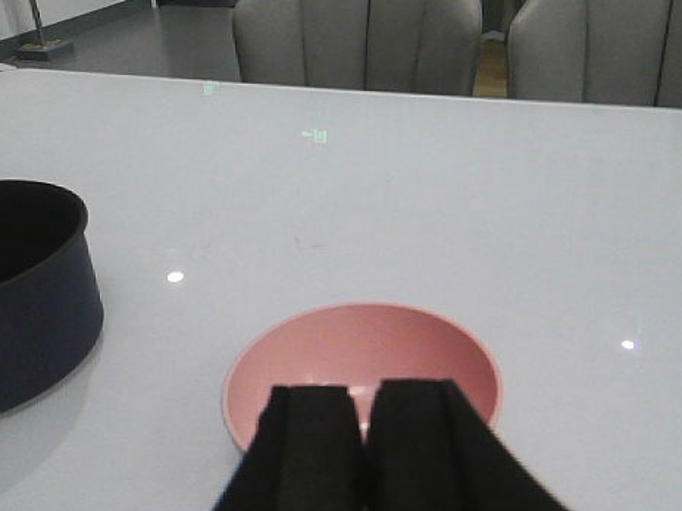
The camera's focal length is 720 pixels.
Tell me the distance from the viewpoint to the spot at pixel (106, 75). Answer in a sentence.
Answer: The z-distance from the camera to the spot at pixel (106, 75) is 105.6cm.
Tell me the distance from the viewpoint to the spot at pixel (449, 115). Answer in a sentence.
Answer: The z-distance from the camera to the spot at pixel (449, 115) is 83.9cm.
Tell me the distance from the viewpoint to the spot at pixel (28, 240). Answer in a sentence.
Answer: The z-distance from the camera to the spot at pixel (28, 240) is 53.2cm.
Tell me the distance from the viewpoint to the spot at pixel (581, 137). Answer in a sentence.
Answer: The z-distance from the camera to the spot at pixel (581, 137) is 75.9cm.
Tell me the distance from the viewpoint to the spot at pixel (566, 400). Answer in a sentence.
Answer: The z-distance from the camera to the spot at pixel (566, 400) is 41.5cm.
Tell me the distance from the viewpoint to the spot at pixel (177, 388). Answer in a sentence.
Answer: The z-distance from the camera to the spot at pixel (177, 388) is 44.0cm.
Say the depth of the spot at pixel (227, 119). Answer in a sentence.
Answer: The distance from the camera to the spot at pixel (227, 119) is 86.4cm.
